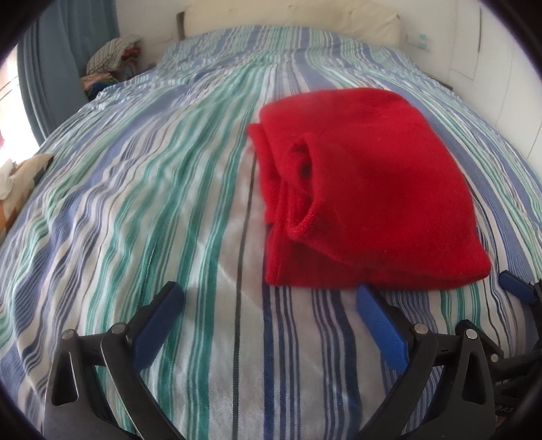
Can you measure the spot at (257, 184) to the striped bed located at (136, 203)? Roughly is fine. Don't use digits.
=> ten centimetres
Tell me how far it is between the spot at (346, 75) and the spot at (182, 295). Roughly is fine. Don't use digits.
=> fifty-five centimetres
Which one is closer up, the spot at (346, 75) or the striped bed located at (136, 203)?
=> the striped bed located at (136, 203)
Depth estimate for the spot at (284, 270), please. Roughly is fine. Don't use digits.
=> ten centimetres
